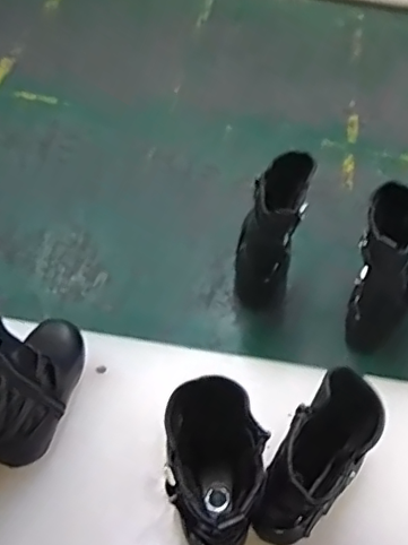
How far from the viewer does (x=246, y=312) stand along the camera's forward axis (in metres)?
0.696

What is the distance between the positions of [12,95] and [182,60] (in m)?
0.271

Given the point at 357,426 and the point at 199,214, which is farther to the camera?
the point at 199,214

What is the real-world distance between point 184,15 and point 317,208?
516 millimetres

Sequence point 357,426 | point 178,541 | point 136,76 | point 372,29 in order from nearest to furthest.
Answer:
1. point 357,426
2. point 178,541
3. point 136,76
4. point 372,29

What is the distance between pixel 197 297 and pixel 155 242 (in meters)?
0.110

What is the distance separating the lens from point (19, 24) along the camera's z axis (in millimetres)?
1180

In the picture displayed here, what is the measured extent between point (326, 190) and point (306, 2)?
0.517 m

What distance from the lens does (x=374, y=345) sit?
2.070 ft

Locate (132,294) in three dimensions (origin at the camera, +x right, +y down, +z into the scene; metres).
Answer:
(-0.079, 0.027, 0.722)

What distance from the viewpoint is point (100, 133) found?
0.923m

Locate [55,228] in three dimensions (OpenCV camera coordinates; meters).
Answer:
(-0.180, -0.051, 0.798)

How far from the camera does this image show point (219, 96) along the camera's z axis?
100.5cm

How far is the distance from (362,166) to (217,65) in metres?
0.335

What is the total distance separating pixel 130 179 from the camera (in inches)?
34.04

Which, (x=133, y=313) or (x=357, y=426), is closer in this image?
(x=357, y=426)

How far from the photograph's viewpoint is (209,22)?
3.772 feet

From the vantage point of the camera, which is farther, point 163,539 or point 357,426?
point 163,539

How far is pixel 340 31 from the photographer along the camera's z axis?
3.735 feet

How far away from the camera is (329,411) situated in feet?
1.205

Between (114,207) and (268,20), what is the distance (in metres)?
0.539

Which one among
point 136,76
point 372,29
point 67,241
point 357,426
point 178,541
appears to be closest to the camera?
point 357,426

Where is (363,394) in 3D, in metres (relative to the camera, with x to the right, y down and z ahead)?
(0.097, 0.074, 0.372)
